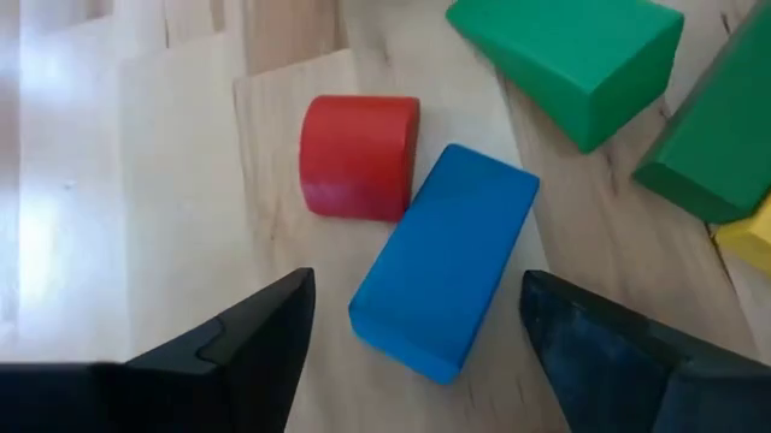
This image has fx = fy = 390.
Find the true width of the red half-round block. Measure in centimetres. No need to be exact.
Maybe 3 cm.
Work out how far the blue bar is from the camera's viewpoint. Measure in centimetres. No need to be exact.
Somewhere near 10 cm.
